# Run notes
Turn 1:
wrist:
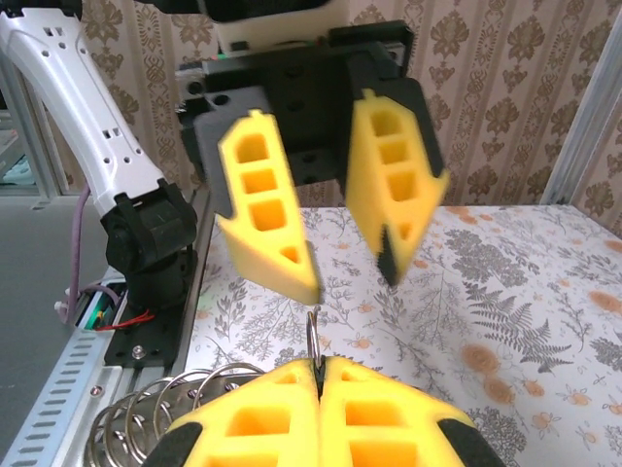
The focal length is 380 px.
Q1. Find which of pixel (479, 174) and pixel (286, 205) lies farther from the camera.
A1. pixel (479, 174)

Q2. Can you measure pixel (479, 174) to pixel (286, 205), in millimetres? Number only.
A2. 776

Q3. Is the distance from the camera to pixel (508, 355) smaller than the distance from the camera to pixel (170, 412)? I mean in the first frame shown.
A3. no

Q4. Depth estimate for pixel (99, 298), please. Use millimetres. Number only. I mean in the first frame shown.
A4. 475

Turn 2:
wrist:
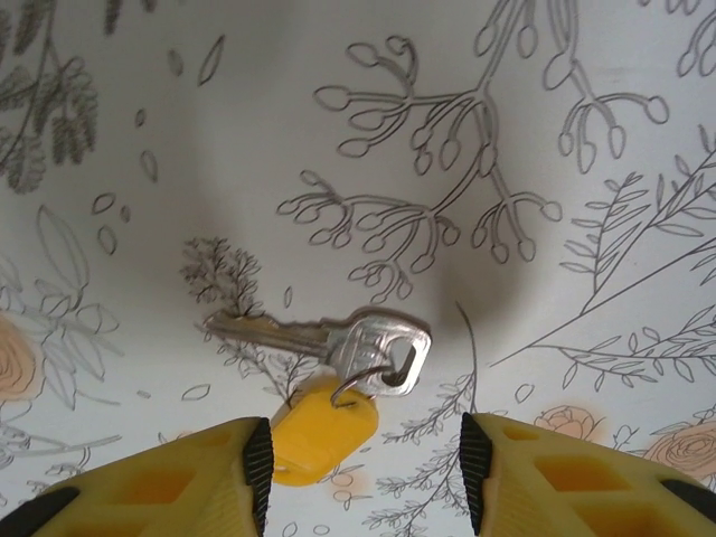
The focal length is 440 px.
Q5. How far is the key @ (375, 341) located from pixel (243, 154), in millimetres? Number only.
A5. 52

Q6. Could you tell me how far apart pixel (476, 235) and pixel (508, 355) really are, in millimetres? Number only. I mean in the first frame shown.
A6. 261

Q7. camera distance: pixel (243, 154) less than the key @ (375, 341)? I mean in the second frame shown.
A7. yes

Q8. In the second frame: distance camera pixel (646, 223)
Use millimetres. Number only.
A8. 87

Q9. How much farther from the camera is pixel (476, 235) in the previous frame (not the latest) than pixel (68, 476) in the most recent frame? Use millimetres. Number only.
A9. 503

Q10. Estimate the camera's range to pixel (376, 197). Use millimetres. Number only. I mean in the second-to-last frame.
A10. 128

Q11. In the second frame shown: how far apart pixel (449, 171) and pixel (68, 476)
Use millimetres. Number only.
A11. 153

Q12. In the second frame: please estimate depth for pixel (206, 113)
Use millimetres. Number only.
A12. 79

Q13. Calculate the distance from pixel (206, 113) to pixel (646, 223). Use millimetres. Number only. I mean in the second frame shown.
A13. 88

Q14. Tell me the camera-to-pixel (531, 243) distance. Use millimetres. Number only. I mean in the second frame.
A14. 90

